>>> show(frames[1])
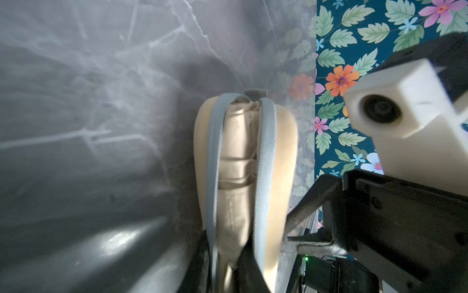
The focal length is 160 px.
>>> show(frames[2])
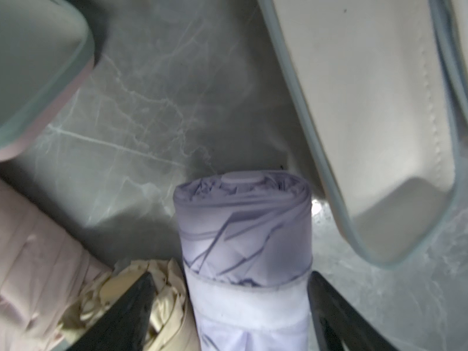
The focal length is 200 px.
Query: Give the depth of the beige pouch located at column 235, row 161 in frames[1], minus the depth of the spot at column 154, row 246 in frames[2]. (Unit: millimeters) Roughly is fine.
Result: -61
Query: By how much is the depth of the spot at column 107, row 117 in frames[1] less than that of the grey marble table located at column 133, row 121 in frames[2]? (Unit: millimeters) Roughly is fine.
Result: 44
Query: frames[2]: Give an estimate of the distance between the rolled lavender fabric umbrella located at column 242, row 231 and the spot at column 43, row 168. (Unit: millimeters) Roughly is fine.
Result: 135
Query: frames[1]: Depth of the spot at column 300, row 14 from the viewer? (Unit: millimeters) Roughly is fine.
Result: 324
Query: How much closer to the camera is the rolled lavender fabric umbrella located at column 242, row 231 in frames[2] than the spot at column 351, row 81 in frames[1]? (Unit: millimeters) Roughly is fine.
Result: 435
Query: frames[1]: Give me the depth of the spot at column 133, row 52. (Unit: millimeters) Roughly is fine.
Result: 76
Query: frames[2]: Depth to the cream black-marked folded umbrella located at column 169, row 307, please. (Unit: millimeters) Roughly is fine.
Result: 107
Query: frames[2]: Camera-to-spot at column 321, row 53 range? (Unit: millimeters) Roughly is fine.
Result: 101
